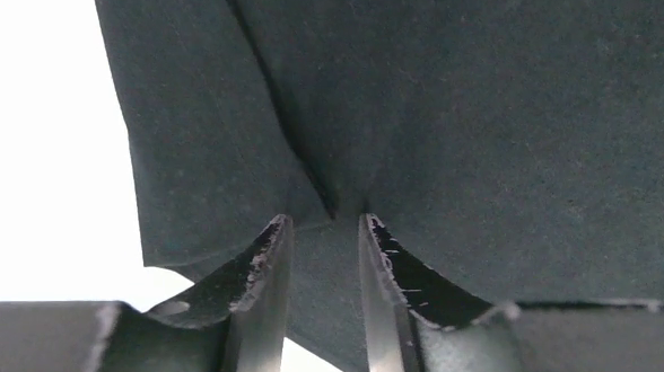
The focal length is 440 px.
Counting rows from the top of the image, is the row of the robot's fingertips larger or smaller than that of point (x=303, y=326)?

smaller

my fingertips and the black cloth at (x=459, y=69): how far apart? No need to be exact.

around 0.06 m

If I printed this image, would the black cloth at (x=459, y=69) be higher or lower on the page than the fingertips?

higher

